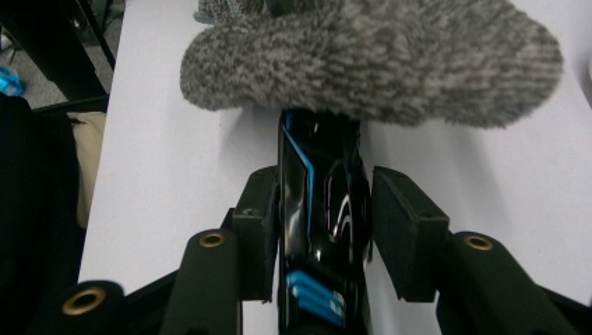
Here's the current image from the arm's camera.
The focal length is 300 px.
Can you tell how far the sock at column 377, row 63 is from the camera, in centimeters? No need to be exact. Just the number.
8

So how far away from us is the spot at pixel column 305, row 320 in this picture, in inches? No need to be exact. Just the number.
3

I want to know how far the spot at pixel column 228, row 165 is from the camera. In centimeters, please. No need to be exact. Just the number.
16

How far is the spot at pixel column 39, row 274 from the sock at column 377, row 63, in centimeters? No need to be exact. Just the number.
25

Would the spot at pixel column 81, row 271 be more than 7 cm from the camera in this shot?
yes

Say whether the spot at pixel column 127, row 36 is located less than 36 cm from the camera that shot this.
yes

